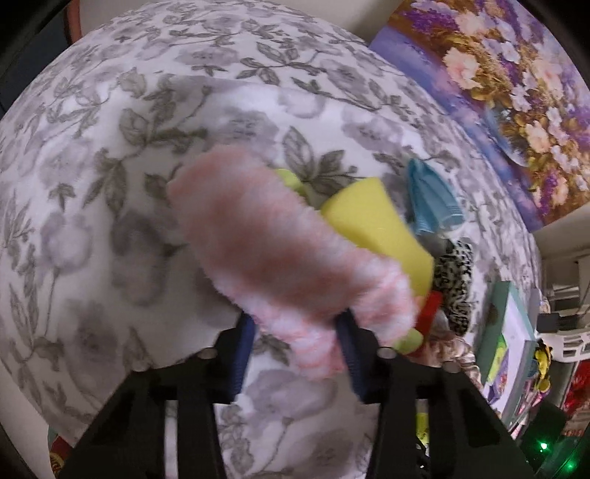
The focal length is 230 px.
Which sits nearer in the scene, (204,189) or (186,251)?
(204,189)

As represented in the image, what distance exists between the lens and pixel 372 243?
126mm

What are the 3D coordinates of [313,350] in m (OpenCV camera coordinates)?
(0.010, 0.049, 0.106)

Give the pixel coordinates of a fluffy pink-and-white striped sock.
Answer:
(280, 258)

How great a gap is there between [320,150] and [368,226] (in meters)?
0.091

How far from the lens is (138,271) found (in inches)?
4.76

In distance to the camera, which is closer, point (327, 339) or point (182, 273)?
point (327, 339)

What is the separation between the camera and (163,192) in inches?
5.28

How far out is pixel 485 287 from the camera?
22.5 cm

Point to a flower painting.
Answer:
(497,92)

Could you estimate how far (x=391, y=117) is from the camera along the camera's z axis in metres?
0.222

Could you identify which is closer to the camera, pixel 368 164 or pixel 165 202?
pixel 165 202

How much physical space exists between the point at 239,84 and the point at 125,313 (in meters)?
0.198

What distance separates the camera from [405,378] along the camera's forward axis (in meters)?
0.061

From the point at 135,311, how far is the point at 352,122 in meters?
0.243

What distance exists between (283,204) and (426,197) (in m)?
0.144

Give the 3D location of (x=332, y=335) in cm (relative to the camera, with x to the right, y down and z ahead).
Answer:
(1.8, 3.9, 10.1)

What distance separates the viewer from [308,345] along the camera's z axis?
0.104 metres

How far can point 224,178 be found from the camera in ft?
0.310
